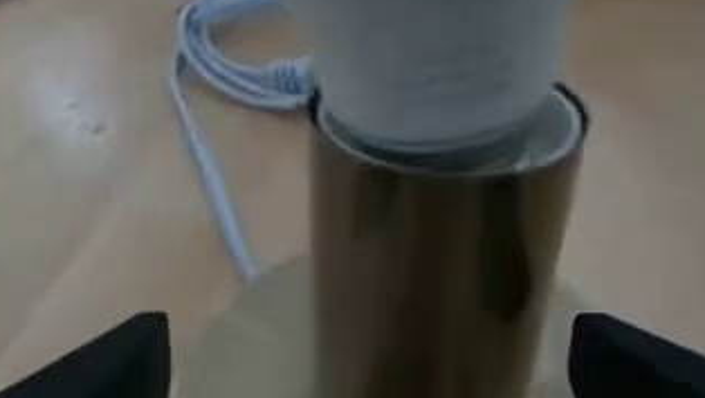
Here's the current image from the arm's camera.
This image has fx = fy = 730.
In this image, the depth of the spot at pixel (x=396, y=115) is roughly 3.5 inches.
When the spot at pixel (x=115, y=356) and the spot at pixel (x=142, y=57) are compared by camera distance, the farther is the spot at pixel (x=142, y=57).
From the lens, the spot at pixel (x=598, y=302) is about 7.4 inches away.
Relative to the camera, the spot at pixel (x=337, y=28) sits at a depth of 3.2 inches.
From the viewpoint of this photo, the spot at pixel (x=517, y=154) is 3.7 inches away.
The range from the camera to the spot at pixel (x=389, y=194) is 3.6 inches.
